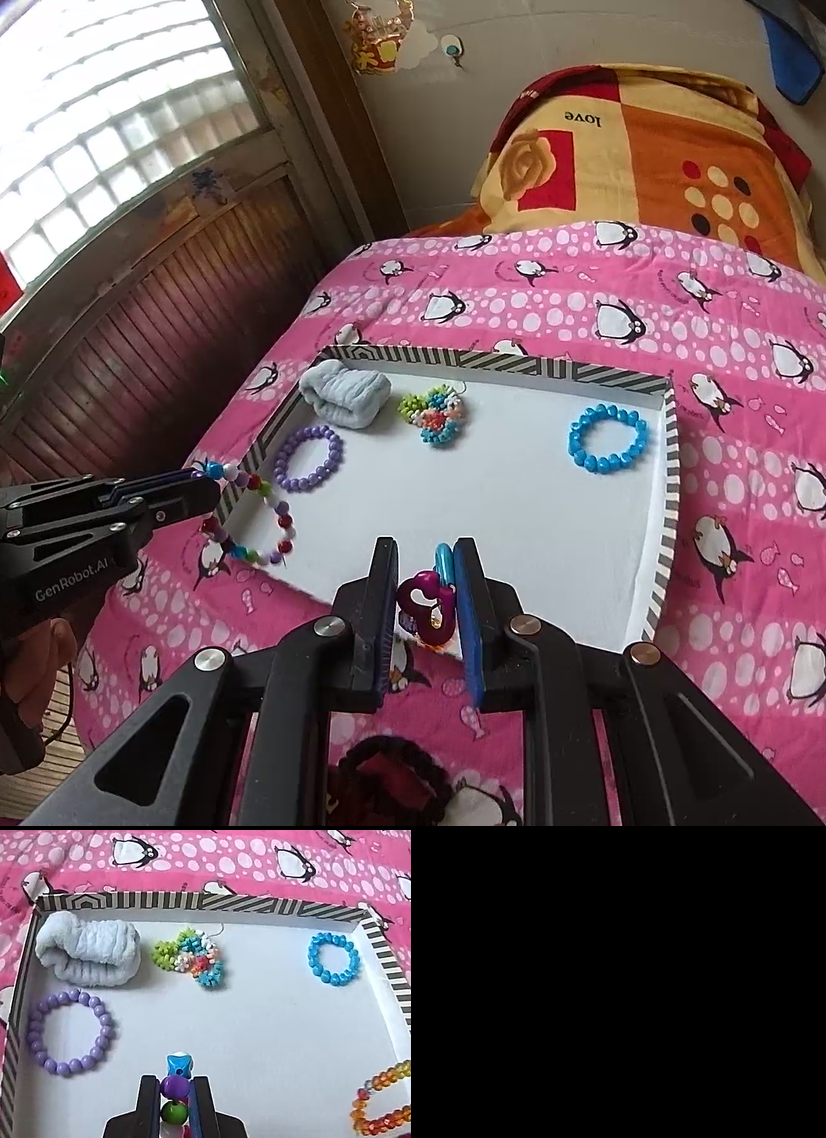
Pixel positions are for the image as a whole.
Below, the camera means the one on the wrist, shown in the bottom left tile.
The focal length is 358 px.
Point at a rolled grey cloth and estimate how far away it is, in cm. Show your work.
Pixel: (89, 956)
Opposite edges: (82, 986), (93, 921)
Apparent size = sqrt((93 - 82)**2 + (986 - 921)**2) = 66 px
True size ~ 5.2 cm
Depth = focal length * true size / apparent size = 358 * 5.2 / 66 = 28.2 cm
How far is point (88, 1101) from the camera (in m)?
0.237
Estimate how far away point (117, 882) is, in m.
0.353
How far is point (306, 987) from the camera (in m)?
0.308
